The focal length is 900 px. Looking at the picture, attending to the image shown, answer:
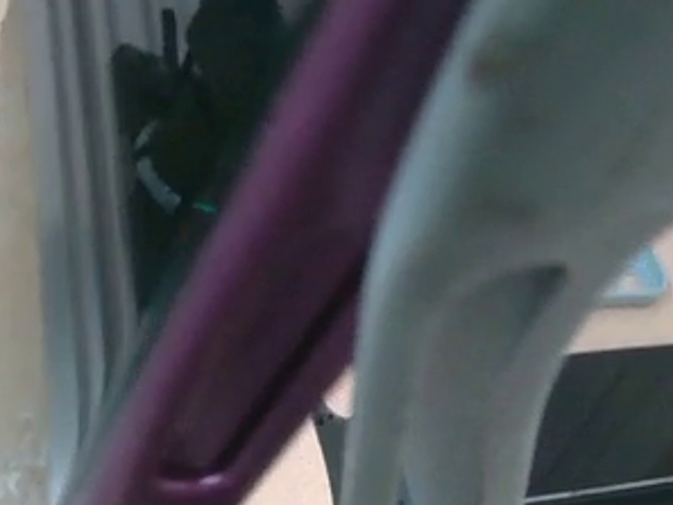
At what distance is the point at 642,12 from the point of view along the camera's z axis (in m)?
0.054

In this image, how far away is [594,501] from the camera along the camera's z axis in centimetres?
38.2

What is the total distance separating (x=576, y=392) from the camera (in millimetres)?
412

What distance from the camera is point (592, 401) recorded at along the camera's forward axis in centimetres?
41.0

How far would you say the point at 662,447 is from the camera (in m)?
0.401
